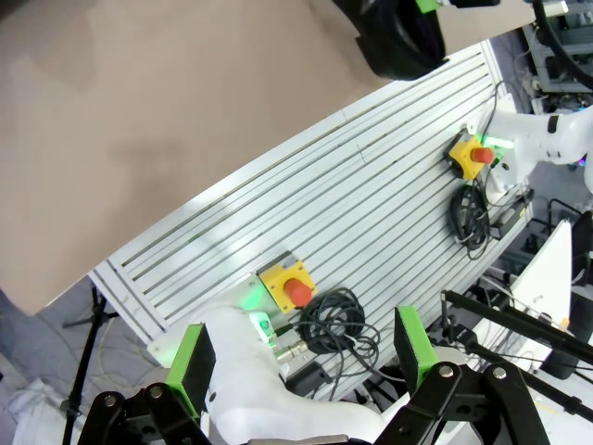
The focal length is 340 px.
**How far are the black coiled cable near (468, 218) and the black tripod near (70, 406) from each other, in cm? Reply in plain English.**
A string stretched from the black coiled cable near (468, 218) to the black tripod near (70, 406) would measure 95.0 centimeters.

